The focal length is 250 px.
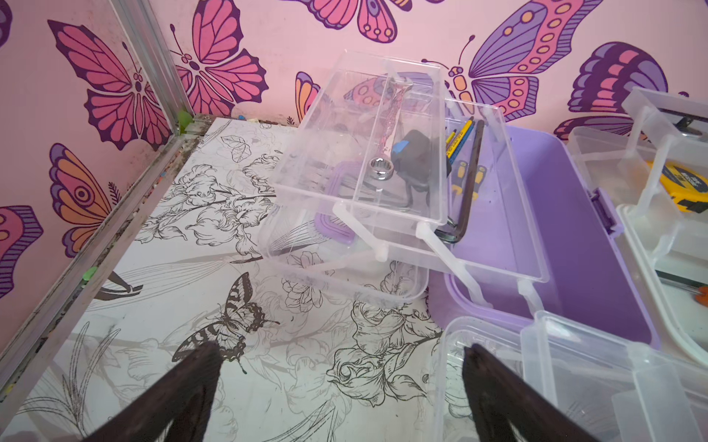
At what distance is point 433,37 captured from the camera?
34.8cm

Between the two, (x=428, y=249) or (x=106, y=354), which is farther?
(x=106, y=354)

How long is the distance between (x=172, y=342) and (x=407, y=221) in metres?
0.233

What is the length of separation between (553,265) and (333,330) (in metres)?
0.268

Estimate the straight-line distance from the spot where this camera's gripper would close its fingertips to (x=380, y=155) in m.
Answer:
0.163

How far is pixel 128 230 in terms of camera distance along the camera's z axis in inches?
12.01

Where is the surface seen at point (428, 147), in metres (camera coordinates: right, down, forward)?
(0.079, -0.060, 0.229)

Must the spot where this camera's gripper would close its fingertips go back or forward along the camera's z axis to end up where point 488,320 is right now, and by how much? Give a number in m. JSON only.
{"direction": "forward", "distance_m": 0.096}

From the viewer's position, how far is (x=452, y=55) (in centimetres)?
36.2

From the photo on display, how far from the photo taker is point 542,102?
15.65 inches

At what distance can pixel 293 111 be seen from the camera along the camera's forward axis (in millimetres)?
446

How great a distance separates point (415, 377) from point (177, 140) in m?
0.470

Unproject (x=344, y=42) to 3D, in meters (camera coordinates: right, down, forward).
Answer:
(0.004, -0.239, 0.362)

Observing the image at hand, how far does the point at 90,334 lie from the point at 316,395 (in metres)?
0.213

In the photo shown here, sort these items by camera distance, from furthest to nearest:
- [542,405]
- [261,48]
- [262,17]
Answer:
[261,48] > [262,17] > [542,405]

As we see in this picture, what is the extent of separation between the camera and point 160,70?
1.271ft

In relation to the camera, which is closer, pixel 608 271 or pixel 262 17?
pixel 608 271

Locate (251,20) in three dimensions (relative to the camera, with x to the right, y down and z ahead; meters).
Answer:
(-0.129, -0.263, 0.354)

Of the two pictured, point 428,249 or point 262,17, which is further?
point 262,17

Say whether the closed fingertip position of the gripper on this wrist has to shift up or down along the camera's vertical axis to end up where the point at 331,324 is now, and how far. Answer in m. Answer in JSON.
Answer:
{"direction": "down", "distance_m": 0.049}

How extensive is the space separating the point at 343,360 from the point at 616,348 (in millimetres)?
194

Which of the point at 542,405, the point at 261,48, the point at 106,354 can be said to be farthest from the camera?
the point at 261,48

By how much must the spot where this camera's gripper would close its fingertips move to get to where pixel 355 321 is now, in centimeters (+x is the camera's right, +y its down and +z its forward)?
(1.3, 4.8, 15.4)

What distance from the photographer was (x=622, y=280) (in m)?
0.217

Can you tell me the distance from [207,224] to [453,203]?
0.924 feet

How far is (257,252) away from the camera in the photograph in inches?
11.29

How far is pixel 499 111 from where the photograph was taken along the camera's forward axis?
315 mm
